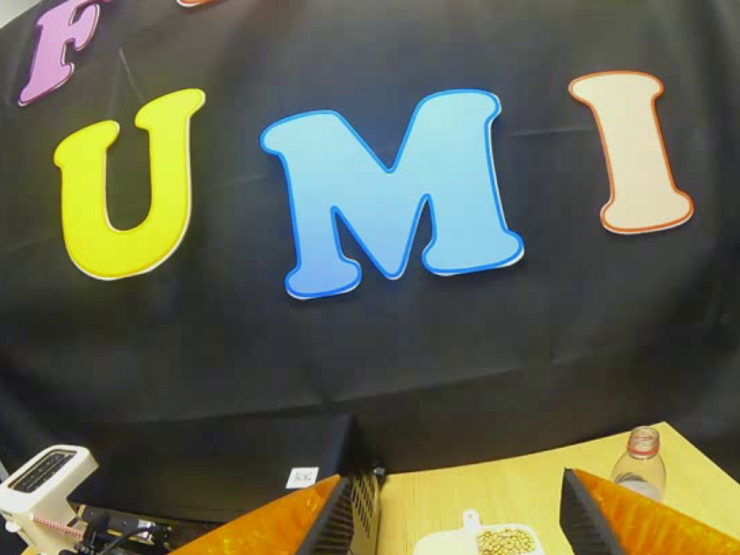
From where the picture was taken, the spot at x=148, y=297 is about 64 centimeters away.
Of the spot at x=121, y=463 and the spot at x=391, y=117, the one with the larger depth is the spot at x=391, y=117.
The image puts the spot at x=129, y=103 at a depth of 62 centimeters.
